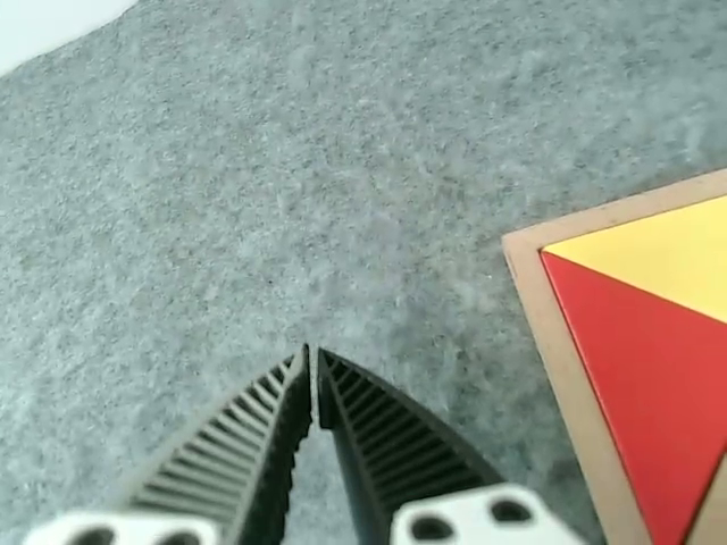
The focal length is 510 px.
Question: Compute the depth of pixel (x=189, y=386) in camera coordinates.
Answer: That's 18.5cm.

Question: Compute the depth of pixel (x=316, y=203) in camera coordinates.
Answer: That's 20.3cm.

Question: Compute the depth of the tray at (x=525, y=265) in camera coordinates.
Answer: That's 16.3cm.

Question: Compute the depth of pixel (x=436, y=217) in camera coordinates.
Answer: That's 18.4cm.

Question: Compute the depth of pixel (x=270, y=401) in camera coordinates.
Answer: That's 10.1cm.

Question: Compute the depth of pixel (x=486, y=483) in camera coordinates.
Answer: That's 8.0cm.

